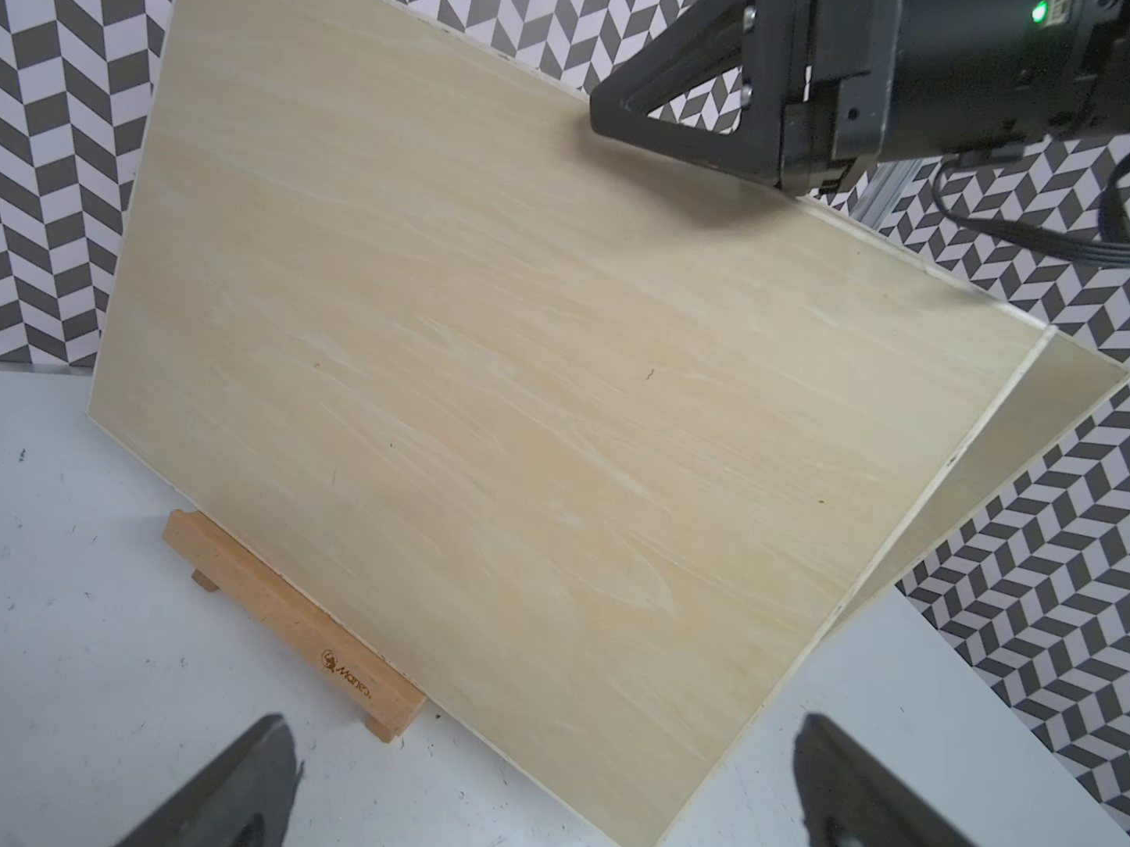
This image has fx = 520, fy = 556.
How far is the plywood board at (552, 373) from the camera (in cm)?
24.5
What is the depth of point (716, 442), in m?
0.211
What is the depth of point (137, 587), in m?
0.345
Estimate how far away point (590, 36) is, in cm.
49.2
